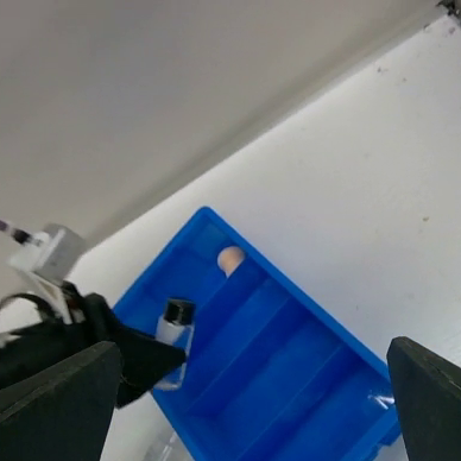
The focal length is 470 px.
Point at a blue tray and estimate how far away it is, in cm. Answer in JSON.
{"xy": [260, 353], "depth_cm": 53.2}
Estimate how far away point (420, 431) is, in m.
0.119
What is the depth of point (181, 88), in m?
0.630
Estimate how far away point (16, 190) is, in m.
0.666
